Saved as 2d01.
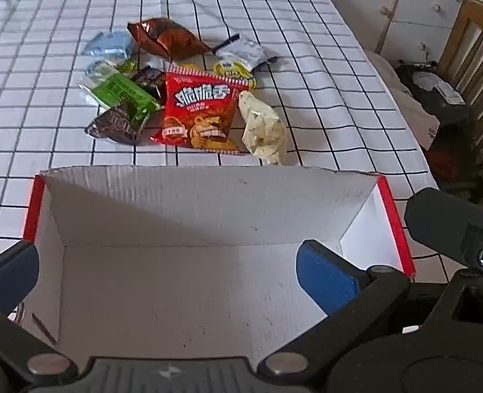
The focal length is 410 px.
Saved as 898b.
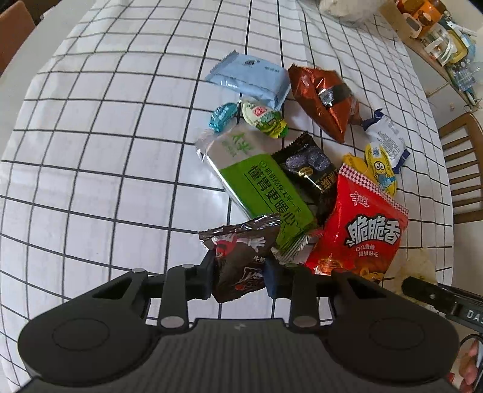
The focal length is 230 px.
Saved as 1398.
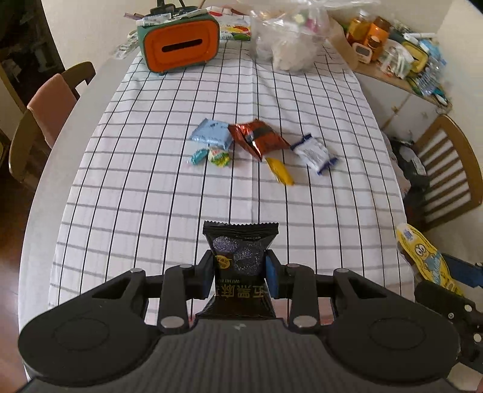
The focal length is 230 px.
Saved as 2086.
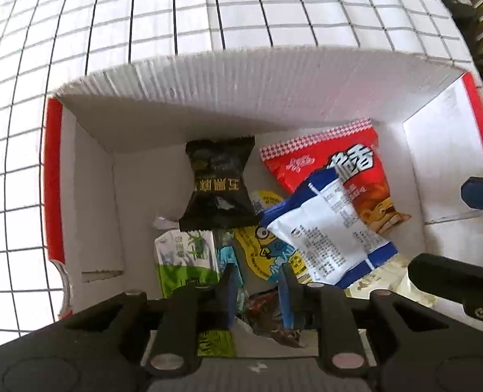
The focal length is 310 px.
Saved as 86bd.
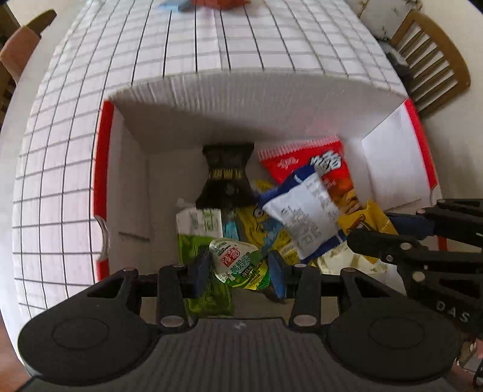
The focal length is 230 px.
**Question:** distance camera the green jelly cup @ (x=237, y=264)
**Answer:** 13.6 cm.

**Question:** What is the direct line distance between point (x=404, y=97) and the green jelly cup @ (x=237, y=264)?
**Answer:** 22.0 cm.

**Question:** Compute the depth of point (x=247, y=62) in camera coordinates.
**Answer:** 28.4 cm.

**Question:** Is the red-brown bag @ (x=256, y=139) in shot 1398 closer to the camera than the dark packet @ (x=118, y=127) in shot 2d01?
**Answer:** Yep.

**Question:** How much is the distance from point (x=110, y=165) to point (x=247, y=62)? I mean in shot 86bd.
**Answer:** 24.9 cm.

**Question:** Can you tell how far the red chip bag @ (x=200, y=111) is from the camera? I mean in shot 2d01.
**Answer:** 44.1 cm.

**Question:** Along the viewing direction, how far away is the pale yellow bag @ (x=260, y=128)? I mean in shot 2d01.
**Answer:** 42.9 cm.

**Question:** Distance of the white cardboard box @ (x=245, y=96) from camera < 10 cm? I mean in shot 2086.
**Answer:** Nope.

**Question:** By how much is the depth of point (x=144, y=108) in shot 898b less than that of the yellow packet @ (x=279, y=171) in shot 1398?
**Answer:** 17.3 cm.

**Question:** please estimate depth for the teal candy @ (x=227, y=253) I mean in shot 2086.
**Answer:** 22.8 cm.

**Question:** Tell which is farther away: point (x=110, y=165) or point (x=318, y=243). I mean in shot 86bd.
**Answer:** Point (x=318, y=243).

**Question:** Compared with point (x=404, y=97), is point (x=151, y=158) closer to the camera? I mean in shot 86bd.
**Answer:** Nope.

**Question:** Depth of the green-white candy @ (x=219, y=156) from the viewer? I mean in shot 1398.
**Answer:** 38.6 cm.

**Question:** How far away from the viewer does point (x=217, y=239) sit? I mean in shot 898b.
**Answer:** 12.7 cm.

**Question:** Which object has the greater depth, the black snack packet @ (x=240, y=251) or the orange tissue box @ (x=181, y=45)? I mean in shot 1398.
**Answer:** The orange tissue box.

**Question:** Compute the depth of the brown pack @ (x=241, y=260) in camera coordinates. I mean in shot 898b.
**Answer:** 12.3 cm.

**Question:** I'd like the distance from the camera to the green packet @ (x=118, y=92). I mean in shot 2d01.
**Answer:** 46.1 cm.

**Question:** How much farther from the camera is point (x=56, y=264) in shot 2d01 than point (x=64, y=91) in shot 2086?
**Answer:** 16.8 cm.

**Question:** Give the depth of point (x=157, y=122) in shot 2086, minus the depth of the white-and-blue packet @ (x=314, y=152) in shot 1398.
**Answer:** -20.1 cm.

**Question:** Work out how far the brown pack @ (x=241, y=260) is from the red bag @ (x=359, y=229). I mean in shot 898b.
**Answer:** 11.4 cm.

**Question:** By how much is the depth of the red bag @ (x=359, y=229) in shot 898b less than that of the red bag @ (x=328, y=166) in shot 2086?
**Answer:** 5.4 cm.

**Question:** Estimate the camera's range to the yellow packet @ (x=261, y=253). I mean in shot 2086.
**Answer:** 22.6 cm.

